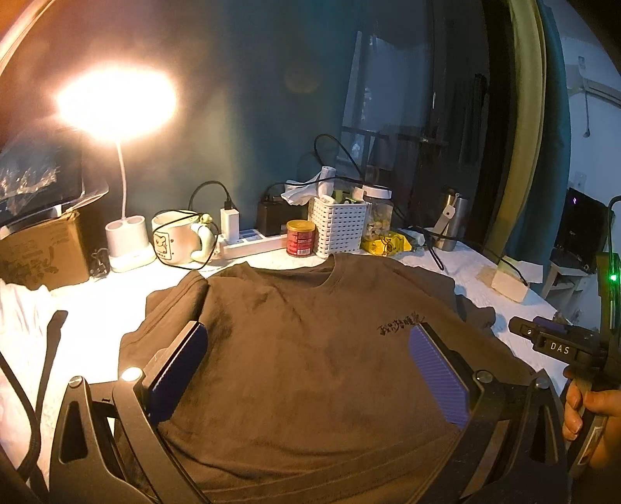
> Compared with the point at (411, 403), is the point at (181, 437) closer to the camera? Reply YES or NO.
YES
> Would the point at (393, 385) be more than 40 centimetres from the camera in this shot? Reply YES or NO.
NO
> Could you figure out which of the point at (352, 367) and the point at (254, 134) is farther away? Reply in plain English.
The point at (254, 134) sits farther back.
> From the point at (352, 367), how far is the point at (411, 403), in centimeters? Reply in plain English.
About 7.7 centimetres.
